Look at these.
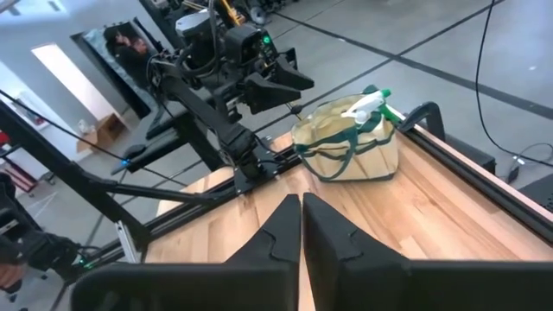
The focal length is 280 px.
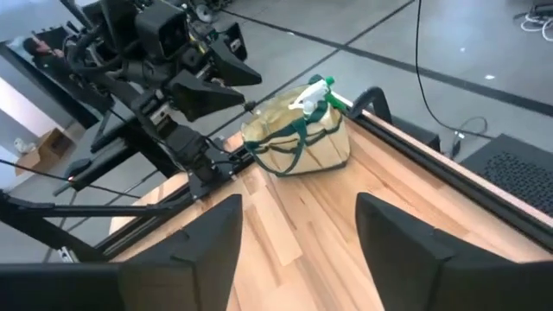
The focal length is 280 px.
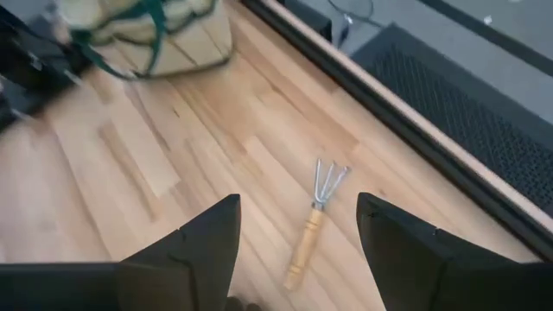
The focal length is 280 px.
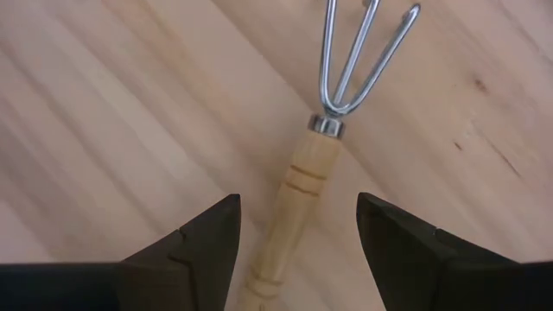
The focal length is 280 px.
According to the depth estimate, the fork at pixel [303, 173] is 11.2 cm from the camera.
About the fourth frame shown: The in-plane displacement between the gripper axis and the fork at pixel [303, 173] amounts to 0.1 cm right and 1.0 cm up.
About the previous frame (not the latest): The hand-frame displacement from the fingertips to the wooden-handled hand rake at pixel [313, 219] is 3.3 cm right, 12.0 cm down and 17.2 cm forward.
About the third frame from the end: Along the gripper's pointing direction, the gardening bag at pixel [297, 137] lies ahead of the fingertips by 38.9 cm.
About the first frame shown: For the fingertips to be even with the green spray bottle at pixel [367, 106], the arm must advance 41.5 cm.
